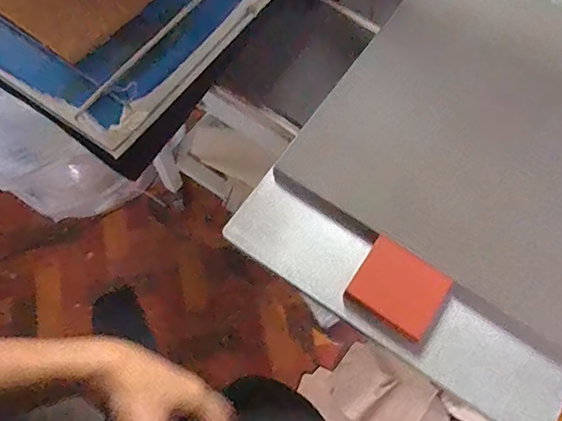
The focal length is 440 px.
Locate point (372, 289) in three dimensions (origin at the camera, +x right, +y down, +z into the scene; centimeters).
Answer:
(10.2, 8.8, 49.3)

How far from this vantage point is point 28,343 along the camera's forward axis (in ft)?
1.223

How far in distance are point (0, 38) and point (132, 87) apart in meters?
0.213

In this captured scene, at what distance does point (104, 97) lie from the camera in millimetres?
500

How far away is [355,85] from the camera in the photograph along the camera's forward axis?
606 millimetres

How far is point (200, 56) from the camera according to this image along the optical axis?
22.03 inches

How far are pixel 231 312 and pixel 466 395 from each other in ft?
3.522

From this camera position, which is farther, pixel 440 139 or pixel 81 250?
pixel 81 250

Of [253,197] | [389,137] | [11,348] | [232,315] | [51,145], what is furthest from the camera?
[232,315]

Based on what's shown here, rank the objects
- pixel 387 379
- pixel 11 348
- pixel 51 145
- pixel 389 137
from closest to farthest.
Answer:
pixel 11 348, pixel 389 137, pixel 51 145, pixel 387 379

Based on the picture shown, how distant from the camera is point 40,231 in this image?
5.102ft

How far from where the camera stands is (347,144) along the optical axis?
23.70 inches

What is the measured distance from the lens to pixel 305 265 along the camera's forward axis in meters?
0.515

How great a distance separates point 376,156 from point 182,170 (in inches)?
35.29

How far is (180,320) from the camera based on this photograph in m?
1.474

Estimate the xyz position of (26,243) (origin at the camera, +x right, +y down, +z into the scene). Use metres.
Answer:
(-0.880, 0.114, 1.534)

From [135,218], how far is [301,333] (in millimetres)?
663

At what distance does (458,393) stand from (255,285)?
1.037m

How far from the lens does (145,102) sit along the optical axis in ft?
1.680

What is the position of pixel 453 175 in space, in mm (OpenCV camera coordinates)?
(241, -49, 621)

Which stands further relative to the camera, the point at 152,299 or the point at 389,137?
the point at 152,299

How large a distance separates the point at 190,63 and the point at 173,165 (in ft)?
2.801
